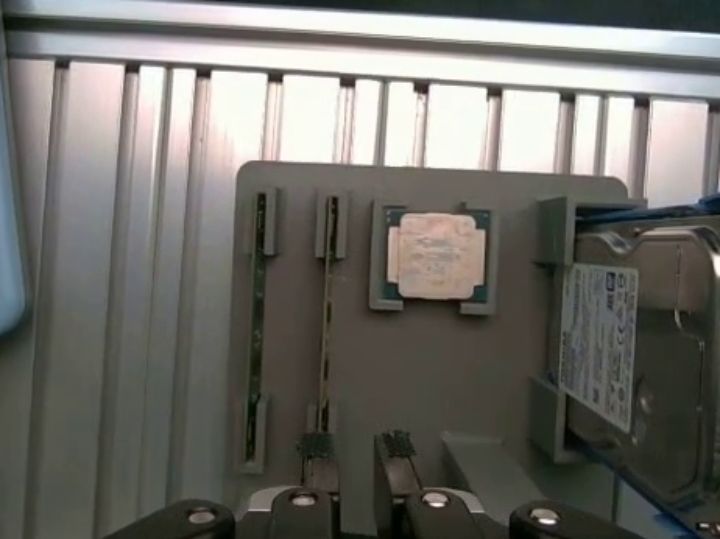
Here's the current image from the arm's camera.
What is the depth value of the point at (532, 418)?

33.2 cm

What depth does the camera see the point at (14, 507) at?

33.0 cm

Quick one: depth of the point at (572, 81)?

33.7 cm

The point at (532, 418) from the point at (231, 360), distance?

16.2 cm

